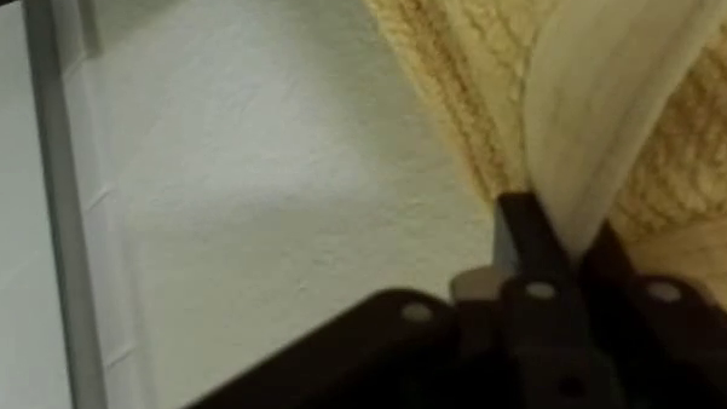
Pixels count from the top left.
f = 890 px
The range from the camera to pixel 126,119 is 600 mm.
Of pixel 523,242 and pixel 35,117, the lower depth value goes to pixel 523,242.
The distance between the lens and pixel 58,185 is 656 mm.
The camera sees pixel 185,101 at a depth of 552 mm.
